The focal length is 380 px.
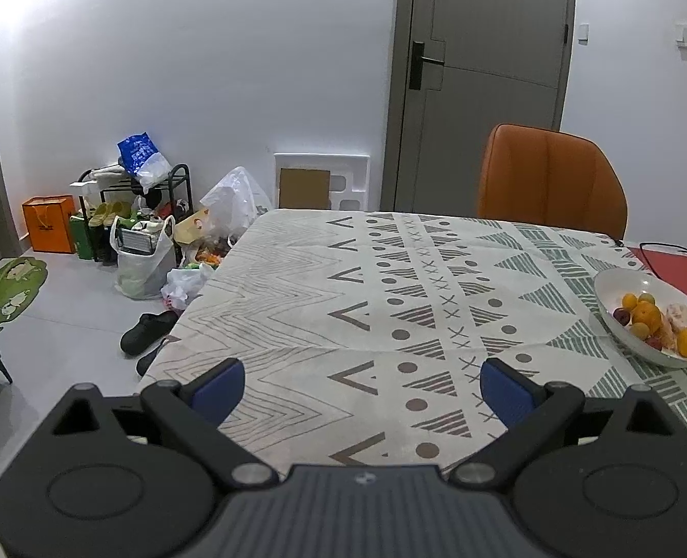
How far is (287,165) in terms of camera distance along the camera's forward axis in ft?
5.76

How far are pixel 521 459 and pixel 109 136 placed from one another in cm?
225.0

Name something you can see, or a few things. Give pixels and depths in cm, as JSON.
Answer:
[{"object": "orange chair", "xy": [553, 181], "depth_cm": 86.9}, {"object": "grey door", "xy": [486, 68], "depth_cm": 149.5}, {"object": "white bowl", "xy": [620, 283], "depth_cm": 43.7}, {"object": "patterned tablecloth", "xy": [368, 309], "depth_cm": 40.7}]

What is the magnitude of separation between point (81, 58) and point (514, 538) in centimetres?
238.3

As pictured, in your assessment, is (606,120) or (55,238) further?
(55,238)

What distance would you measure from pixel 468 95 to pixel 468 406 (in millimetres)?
1666

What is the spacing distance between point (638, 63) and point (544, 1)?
2.143ft

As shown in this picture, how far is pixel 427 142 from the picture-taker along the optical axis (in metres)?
1.70

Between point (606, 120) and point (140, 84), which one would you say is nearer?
point (606, 120)

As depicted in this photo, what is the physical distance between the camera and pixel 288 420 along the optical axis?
28.5cm

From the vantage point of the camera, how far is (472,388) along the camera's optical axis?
1.055 ft

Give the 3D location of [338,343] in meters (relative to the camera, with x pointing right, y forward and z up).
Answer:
(-0.005, 0.368, -0.062)

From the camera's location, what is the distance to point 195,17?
1400 mm

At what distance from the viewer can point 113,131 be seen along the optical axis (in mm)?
1683

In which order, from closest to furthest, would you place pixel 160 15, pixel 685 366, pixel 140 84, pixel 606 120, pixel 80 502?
pixel 80 502, pixel 685 366, pixel 606 120, pixel 160 15, pixel 140 84

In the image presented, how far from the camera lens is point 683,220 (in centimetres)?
83.4

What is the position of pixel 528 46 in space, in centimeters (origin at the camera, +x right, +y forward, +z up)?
(86.8, 141.4, 111.0)

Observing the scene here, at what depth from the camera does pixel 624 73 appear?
102.3 cm
